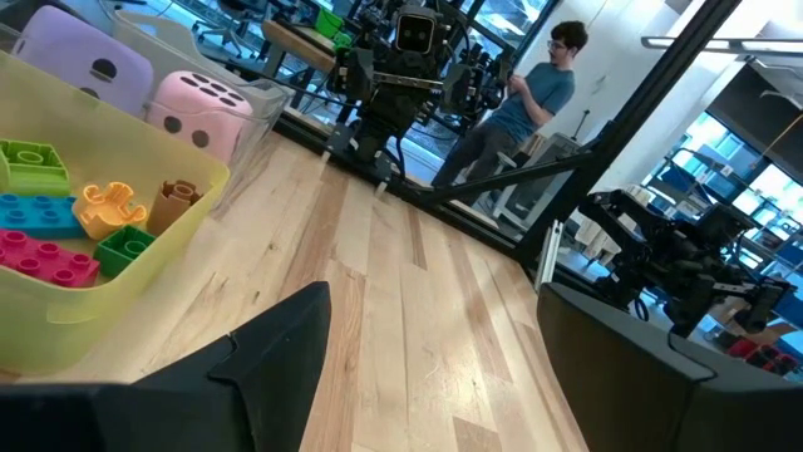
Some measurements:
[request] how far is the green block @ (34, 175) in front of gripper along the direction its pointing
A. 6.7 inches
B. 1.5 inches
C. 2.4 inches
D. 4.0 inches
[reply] A
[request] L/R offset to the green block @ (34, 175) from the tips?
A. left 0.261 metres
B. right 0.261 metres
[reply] A
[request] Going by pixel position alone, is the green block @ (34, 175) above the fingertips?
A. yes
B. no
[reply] A
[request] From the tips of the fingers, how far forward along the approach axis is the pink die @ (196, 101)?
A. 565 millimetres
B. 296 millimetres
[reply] B
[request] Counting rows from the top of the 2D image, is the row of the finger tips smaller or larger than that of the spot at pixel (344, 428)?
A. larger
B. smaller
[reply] B
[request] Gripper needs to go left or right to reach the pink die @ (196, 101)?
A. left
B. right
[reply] A
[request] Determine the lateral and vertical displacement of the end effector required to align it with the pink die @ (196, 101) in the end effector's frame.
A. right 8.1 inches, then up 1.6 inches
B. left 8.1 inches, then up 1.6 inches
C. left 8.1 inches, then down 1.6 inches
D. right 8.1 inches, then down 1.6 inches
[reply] B
